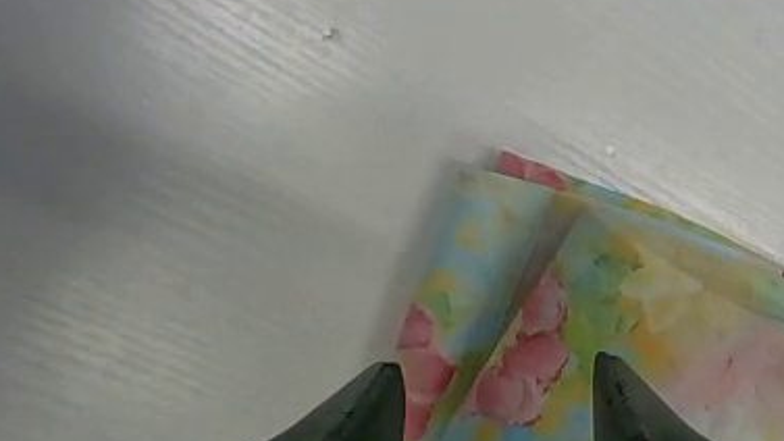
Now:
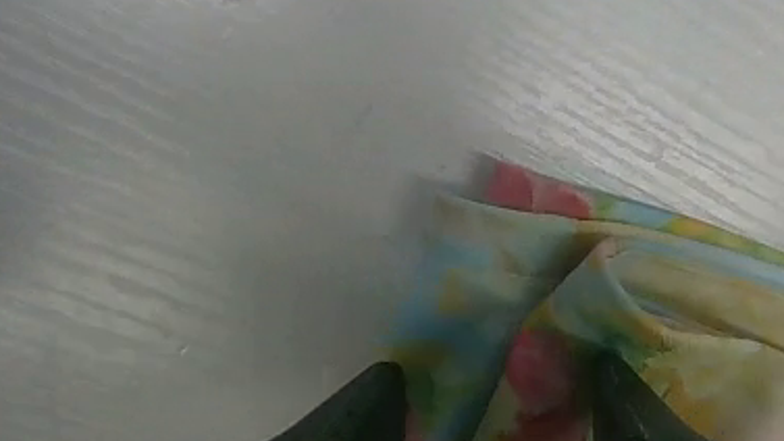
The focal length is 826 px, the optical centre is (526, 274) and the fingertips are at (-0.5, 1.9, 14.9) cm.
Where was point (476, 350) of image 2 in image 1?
[482, 279]
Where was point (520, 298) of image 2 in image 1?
[515, 240]
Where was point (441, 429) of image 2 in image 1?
[455, 339]
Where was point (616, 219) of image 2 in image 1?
[585, 193]
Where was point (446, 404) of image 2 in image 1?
[459, 320]
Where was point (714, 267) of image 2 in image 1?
[660, 233]
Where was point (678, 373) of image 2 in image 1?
[644, 306]
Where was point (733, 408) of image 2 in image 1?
[681, 336]
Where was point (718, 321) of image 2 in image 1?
[668, 268]
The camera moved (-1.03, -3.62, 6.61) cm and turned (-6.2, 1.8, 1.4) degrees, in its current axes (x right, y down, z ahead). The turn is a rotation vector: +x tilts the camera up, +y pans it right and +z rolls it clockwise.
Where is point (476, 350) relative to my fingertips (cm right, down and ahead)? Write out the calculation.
Match in image 1: (482, 279)
Lens distortion: small
With the camera's turn undone = (482, 279) rotated by (6.2, -1.8, -1.4) degrees = (455, 191)
Shift in y = 191 - 350 = -159 px
Pixels from centre = 191 - 274 = -83 px
Depth = (focal length × move down - pixels from centre × move ahead) / shift = (826 × (-3.62) - (-83) × 6.61) / (-159) = (-2990.12 - (-548.63)) / (-159) = -2441.49 / (-159) = 15.4 cm
Right of the camera = (x - centre x) × depth / focal length = (476 - 526) × 15.4 / 826 = -0.9 cm
Down from the camera = (y - centre y) × depth / focal length = (350 - 274) × 15.4 / 826 = 1.4 cm
From the fingertips = (right, down, depth) - fingertips = (-0.9, 1.4, 15.4) - (-0.5, 1.9, 14.9) = (-0.4, -0.5, 0.5) cm
Between the fingers? maybe
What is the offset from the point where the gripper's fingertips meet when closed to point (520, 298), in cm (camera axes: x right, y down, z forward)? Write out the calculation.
Match in image 1: (515, 240)
Lens distortion: small
With the camera's turn undone = (515, 240) rotated by (6.2, -1.8, -1.4) degrees = (487, 150)
Shift in y = 150 - 298 = -148 px
Pixels from centre = 150 - 274 = -124 px
Depth = (focal length × move down - pixels from centre × move ahead) / shift = (826 × (-3.62) - (-124) × 6.61) / (-148) = (-2990.12 - (-819.64)) / (-148) = -2170.48 / (-148) = 14.7 cm
Right of the camera = (x - centre x) × depth / focal length = (520 - 526) × 14.7 / 826 = -0.1 cm
Down from the camera = (y - centre y) × depth / focal length = (298 - 274) × 14.7 / 826 = 0.4 cm
From the fingertips = (right, down, depth) - fingertips = (-0.1, 0.4, 14.7) - (-0.5, 1.9, 14.9) = (0.4, -1.5, -0.2) cm
Between the fingers? maybe
